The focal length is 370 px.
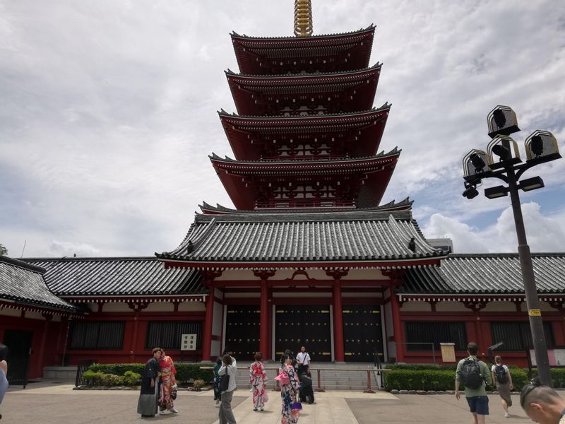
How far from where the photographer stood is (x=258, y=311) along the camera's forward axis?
1898 centimetres

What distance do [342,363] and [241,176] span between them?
13605mm

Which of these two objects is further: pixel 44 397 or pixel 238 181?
pixel 238 181

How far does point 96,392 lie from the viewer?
13.6 metres

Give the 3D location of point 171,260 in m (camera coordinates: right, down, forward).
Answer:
(-5.01, 2.18, 16.53)

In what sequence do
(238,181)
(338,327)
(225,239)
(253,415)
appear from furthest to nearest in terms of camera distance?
(238,181) > (225,239) > (338,327) > (253,415)

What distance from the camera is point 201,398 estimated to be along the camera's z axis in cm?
1229

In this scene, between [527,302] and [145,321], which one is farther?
[145,321]

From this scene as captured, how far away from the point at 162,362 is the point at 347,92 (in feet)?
74.1

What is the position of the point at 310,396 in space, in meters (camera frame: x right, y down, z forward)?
(0.84, 5.59, 11.12)

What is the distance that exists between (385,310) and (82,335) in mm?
15614

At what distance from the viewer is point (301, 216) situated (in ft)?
71.9

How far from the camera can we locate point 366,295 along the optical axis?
1873 cm

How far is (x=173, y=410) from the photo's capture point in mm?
9734

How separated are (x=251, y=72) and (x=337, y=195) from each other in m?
13.2

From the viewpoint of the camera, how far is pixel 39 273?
21.1m

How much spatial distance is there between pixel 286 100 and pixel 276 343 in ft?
57.3

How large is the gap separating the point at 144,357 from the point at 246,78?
19008mm

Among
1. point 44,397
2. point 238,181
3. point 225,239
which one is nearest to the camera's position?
point 44,397

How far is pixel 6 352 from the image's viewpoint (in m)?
5.91

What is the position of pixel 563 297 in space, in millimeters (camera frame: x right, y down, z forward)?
(12528, 3788, 16344)

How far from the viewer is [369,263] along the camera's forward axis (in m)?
15.9
